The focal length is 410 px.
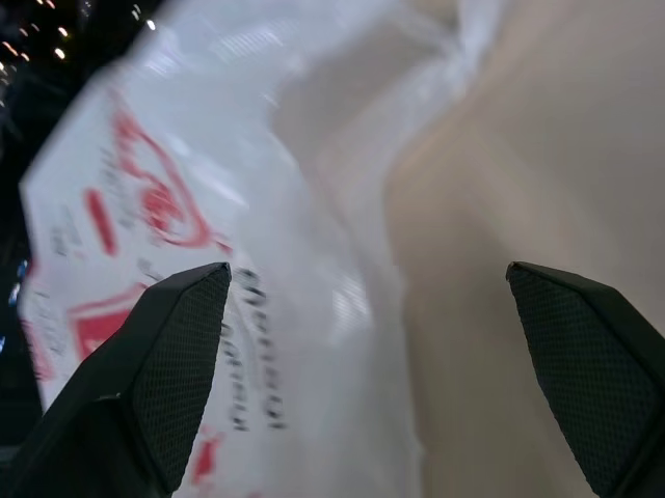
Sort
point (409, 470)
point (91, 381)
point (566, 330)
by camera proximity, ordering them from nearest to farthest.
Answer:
point (91, 381) < point (566, 330) < point (409, 470)

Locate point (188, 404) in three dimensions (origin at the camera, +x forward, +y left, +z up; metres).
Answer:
(0.076, 0.027, -0.029)

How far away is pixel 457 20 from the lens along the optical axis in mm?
156

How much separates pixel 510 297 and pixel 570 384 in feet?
0.155

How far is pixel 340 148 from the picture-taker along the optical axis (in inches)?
7.67

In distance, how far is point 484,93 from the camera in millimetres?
163

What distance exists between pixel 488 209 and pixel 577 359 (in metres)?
0.078

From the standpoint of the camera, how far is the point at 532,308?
0.308 feet

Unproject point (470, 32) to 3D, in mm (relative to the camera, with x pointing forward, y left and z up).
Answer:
(158, -53, 85)

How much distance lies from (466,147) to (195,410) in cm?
13.6

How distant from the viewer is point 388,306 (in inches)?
6.27

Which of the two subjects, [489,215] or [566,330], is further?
[489,215]

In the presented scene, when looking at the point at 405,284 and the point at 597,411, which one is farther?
the point at 405,284

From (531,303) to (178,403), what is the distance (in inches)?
3.07

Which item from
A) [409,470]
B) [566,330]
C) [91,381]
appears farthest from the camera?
[409,470]

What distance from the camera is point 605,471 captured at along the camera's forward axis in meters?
0.068

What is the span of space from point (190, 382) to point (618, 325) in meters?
0.077

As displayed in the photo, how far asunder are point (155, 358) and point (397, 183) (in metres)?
0.136

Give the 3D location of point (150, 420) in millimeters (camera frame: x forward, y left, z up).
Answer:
(62, 28, -26)

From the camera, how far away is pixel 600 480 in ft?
0.227

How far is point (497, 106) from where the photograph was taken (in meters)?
0.159

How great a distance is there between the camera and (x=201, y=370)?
83 mm

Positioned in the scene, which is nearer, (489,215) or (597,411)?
(597,411)
